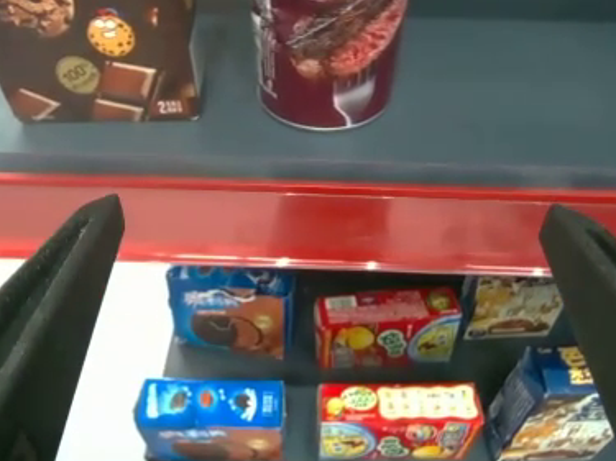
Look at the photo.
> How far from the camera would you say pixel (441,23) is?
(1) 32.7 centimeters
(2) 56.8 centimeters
(1)
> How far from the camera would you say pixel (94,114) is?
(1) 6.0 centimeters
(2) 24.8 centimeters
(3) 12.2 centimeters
(2)
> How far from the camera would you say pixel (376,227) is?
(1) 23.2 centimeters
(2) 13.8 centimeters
(1)
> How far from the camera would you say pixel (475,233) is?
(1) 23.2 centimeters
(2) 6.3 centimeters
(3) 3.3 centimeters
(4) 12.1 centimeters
(1)
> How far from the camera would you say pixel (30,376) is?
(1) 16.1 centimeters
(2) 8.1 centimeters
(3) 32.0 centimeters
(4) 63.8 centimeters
(2)
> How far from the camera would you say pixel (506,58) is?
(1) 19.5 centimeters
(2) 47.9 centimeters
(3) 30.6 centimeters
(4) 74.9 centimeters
(3)
